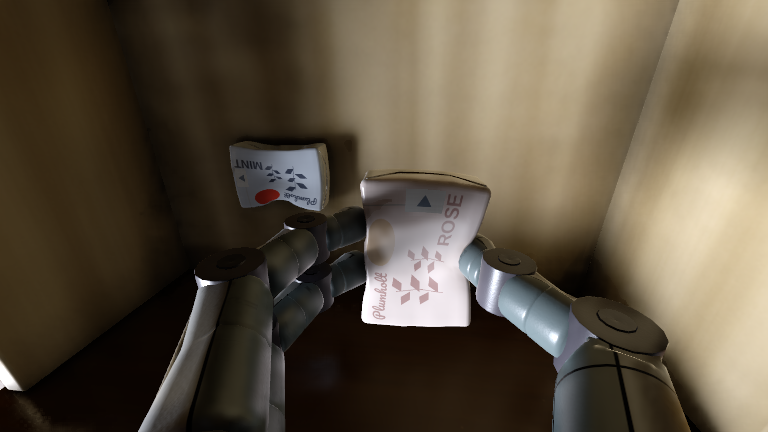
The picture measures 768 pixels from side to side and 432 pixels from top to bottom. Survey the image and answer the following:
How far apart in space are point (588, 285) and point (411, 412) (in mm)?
192

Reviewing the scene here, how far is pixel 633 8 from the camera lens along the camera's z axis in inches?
6.84

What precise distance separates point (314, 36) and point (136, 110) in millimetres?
161

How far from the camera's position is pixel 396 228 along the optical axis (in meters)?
0.112

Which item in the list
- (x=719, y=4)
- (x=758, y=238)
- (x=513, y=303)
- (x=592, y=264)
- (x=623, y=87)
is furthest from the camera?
(x=592, y=264)

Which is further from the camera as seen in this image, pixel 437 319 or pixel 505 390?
pixel 505 390

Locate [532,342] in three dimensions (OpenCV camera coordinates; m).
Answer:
(0.110, 0.094, 0.205)

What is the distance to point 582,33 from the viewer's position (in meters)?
0.181

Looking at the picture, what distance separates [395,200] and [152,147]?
25.2 centimetres

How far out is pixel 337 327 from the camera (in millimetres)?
217

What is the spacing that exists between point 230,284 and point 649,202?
0.811 ft

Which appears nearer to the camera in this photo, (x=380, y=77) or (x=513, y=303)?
(x=513, y=303)

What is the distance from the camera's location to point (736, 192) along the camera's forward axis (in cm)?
13.6

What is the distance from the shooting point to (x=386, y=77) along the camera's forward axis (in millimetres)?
202

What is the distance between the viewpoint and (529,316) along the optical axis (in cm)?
8.3

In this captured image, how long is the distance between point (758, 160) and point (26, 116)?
0.386 meters

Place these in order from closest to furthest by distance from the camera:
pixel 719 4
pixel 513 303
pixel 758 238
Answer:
pixel 513 303 < pixel 758 238 < pixel 719 4

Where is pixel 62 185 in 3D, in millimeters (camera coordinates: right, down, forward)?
(-210, -20, 180)

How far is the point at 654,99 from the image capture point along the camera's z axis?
0.185 meters

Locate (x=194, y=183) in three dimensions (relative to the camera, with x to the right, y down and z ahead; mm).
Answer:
(-172, -30, 251)

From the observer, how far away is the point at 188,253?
0.282 meters

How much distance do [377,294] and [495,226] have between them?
154mm

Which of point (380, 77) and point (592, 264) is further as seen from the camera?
point (592, 264)
